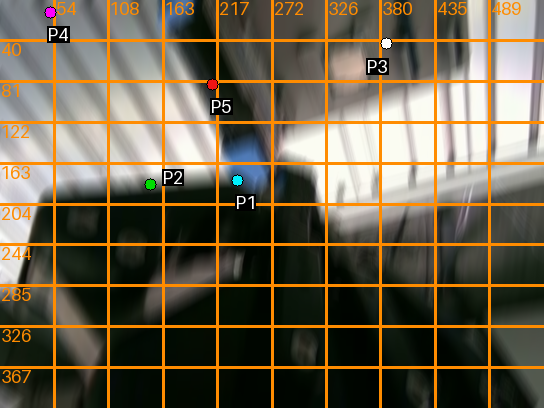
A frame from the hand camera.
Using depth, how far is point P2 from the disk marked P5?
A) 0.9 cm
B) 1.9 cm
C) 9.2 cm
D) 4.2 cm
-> C
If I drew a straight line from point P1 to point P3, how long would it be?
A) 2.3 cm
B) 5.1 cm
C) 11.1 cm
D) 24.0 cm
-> D
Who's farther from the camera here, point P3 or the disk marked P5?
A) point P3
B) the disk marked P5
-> A
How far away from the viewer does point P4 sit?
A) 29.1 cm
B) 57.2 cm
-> A
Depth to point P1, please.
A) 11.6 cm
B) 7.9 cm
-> A
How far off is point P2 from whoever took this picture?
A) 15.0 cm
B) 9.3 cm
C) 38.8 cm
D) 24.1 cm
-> B
